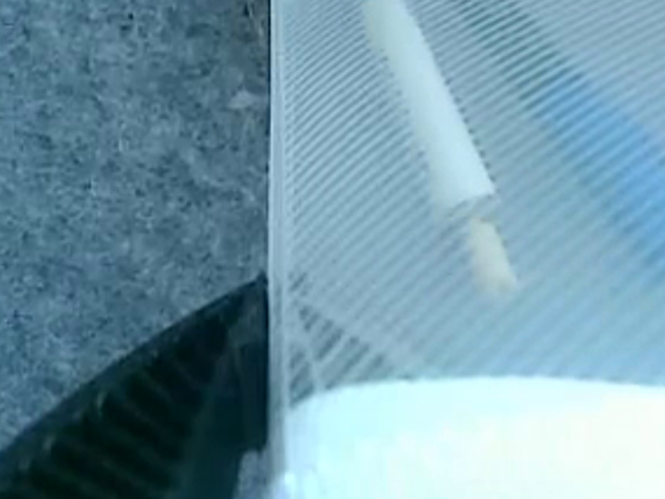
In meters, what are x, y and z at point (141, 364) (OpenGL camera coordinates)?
(-0.021, -0.013, -0.120)

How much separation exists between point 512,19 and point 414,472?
0.545ft

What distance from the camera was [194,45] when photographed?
0.27 m

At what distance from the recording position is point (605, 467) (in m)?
0.10

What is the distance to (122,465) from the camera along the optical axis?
10.4cm

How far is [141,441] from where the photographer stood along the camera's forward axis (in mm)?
107

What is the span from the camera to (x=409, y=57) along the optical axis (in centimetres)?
23.5

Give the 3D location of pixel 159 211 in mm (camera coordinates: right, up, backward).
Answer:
(-46, 10, -280)

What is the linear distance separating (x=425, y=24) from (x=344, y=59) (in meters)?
0.02

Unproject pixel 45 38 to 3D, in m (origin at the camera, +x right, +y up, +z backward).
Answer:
(-0.075, 0.055, -0.270)

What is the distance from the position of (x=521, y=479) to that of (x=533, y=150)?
0.15m

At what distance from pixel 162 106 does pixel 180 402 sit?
171mm

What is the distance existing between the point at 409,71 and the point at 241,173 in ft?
0.21

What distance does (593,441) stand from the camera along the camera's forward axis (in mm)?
99

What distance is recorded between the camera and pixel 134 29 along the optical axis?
0.27 metres

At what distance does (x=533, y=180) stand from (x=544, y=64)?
2.7 centimetres

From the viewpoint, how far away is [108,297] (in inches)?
11.19

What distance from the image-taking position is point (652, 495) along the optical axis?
0.10 meters
